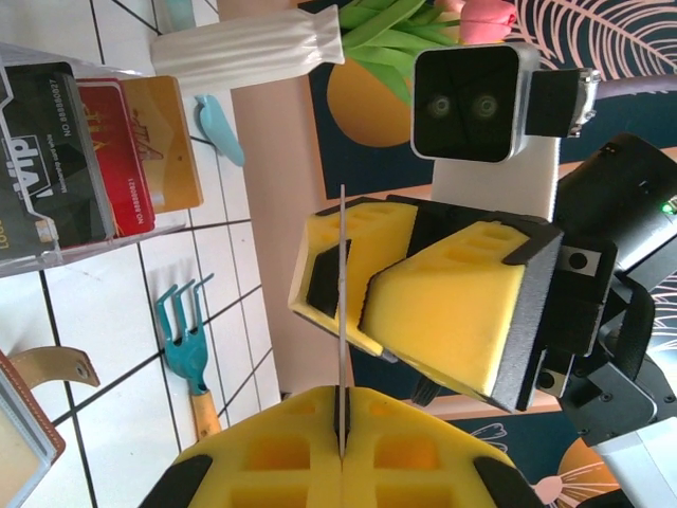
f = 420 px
To centre the black VIP credit card at (50,143) in a zoomed-in view, which direction should the view window pan, right or left?
Options: left | right
left
Would the black VIP credit card at (50,143) be right of centre in a horizontally flipped copy of this image?
Options: no | yes
yes
